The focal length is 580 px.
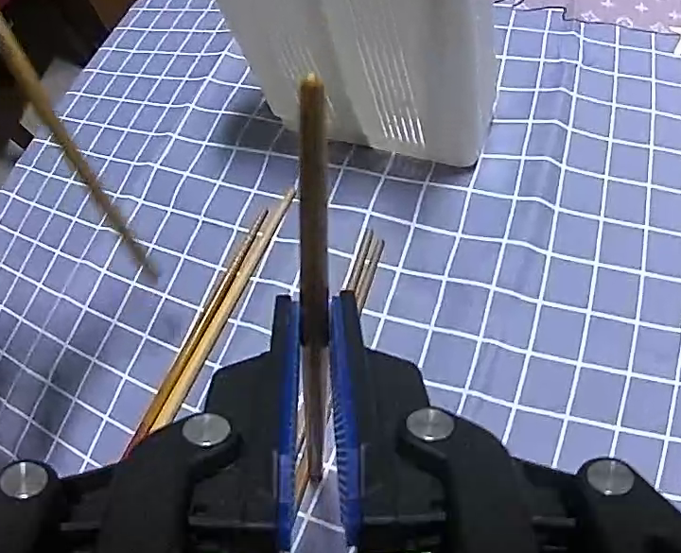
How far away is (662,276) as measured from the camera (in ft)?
0.89

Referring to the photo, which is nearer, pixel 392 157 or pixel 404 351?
pixel 404 351

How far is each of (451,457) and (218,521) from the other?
1.29 inches

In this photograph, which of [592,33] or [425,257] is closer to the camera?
[425,257]

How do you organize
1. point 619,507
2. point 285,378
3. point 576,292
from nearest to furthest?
point 619,507 < point 285,378 < point 576,292

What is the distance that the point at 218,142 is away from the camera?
1.256 ft

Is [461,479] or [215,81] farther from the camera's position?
[215,81]

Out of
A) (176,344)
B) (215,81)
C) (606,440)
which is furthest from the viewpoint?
(215,81)

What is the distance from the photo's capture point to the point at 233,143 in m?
0.38

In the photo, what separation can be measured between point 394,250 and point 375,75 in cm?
9.5

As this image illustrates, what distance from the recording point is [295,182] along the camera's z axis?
1.159ft

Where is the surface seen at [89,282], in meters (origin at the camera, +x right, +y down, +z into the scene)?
(-0.163, 0.008, 0.358)

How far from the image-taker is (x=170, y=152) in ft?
1.28

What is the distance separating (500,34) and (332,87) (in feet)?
0.48

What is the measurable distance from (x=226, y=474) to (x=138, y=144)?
37.1cm

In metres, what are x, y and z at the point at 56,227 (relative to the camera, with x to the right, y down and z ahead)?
(-0.205, -0.030, 0.387)

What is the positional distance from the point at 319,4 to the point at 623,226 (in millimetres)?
196

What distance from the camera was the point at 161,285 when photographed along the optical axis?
343 mm

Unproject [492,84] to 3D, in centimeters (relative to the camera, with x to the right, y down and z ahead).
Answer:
(8.8, -10.6, 31.0)

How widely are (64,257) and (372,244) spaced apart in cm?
21.4

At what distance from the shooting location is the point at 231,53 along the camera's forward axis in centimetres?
42.1

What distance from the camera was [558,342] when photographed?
0.27 meters

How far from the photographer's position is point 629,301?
0.891ft
